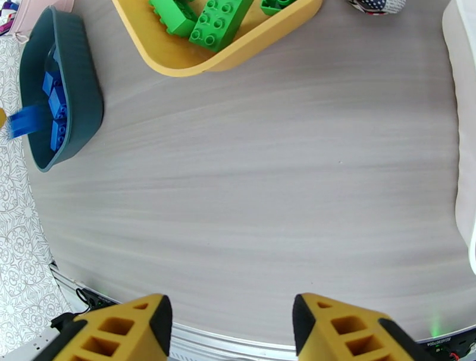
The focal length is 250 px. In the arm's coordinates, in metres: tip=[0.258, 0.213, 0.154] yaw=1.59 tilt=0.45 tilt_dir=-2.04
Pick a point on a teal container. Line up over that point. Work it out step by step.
Teal container: at (58, 32)
Going straight down, the gripper lands at: (303, 198)
Error right in the picture ≈ -0.275 m
Error up in the picture ≈ 0.203 m
Picture right, in the arm's axes = (cos(yaw), sin(yaw)) = (cos(1.59), sin(1.59)) = (-0.019, 1.000)
Picture up, in the arm's axes = (-sin(yaw), cos(yaw)) = (-1.000, -0.019)
Move = error right × picture right + error up × picture up = -0.275 × (-0.019, 1.000) + 0.203 × (-1.000, -0.019) = (-0.198, -0.279) m
Target = tip + move = (0.258, 0.213) + (-0.198, -0.279) = (0.060, -0.066) m
Distance to move = √((-0.198)² + (-0.279)²) = 0.342 m
Lined up to begin with (within 0.02 m)? 0.342 ≥ 0.02, so no
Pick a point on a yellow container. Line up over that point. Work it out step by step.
Yellow container: at (169, 54)
Going straight down, the gripper lands at: (303, 198)
Error right in the picture ≈ -0.105 m
Error up in the picture ≈ 0.126 m
Picture right, in the arm's axes = (cos(yaw), sin(yaw)) = (cos(1.59), sin(1.59)) = (-0.019, 1.000)
Picture up, in the arm's axes = (-sin(yaw), cos(yaw)) = (-1.000, -0.019)
Move = error right × picture right + error up × picture up = -0.105 × (-0.019, 1.000) + 0.126 × (-1.000, -0.019) = (-0.124, -0.107) m
Target = tip + move = (0.258, 0.213) + (-0.124, -0.107) = (0.134, 0.106) m
Distance to move = √((-0.124)² + (-0.107)²) = 0.164 m
Lined up to begin with (within 0.02 m)? 0.164 ≥ 0.02, so no
